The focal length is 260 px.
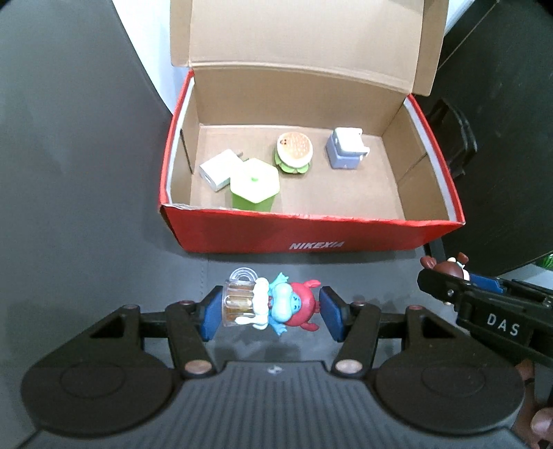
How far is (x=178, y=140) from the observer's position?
239mm

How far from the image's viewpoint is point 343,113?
1.120 feet

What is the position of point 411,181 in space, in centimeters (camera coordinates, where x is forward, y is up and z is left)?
(31.8, 6.6, -18.4)

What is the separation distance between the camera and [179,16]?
19.8 centimetres

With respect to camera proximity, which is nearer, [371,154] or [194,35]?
[194,35]

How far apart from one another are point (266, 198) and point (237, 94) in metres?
0.154

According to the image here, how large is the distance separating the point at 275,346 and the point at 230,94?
30.8 centimetres

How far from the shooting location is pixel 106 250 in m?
0.181

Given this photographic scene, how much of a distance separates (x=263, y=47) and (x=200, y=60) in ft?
0.251

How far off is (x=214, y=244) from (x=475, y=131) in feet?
1.227

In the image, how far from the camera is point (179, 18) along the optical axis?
200 millimetres

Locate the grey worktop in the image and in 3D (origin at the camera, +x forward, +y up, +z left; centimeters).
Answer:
[86,207], at (16.1, 1.7, 14.7)

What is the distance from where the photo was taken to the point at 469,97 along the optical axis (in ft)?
0.867

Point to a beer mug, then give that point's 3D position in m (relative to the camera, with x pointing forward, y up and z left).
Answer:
(242, 303), at (0.138, -0.040, 0.019)

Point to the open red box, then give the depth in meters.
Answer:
(311,235), 0.238 meters

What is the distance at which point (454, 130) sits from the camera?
266mm

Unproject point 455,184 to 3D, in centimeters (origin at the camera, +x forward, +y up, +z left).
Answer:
(30.4, 6.4, -25.6)

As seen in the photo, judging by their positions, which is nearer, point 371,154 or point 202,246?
point 202,246

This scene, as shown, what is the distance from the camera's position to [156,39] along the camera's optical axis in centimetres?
27.7

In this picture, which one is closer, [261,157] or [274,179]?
[274,179]
